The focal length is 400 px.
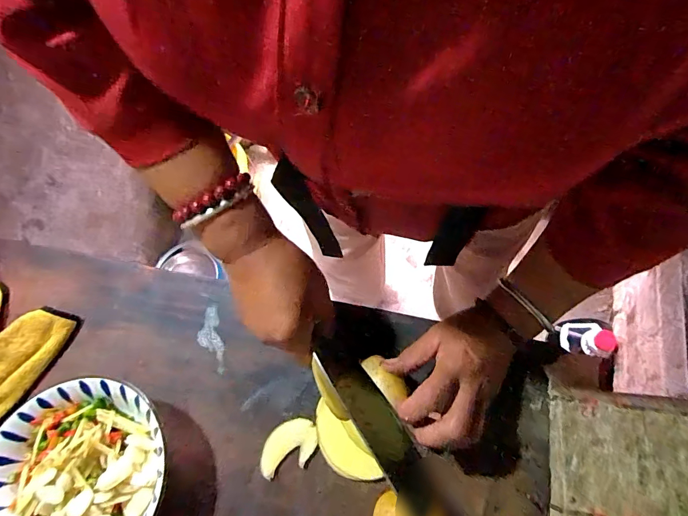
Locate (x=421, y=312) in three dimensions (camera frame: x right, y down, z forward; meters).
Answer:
(0.237, 0.163, 1.197)

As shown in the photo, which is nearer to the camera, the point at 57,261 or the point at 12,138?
the point at 57,261

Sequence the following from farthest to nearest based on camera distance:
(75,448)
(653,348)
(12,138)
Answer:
1. (12,138)
2. (653,348)
3. (75,448)

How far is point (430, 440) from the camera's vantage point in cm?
32.6

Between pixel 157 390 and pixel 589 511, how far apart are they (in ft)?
1.390

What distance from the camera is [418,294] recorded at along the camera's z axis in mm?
1219

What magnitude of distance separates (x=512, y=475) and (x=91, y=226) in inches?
44.63

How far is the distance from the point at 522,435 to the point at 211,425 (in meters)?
0.314

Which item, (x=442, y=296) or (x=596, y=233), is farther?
(x=442, y=296)

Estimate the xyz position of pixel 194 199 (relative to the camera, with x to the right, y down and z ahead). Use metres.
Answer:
(-0.109, -0.043, 0.307)

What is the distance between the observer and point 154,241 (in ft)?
4.327

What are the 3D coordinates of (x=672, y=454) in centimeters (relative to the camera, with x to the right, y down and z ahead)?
(27.2, 16.2, 31.1)

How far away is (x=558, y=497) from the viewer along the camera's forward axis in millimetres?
324

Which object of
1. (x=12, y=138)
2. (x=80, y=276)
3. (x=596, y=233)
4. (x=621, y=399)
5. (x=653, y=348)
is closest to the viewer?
(x=596, y=233)

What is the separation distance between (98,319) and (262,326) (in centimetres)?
26.4

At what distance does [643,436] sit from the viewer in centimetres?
32.3

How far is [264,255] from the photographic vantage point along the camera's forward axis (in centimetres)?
32.6

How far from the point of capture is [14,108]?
0.888m

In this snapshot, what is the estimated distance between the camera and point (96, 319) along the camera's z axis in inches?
19.61

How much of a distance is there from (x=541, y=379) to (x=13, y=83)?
3.637ft

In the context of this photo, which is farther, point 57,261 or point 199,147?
point 57,261

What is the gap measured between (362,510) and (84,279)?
42.2 centimetres

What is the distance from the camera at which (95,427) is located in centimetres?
38.8
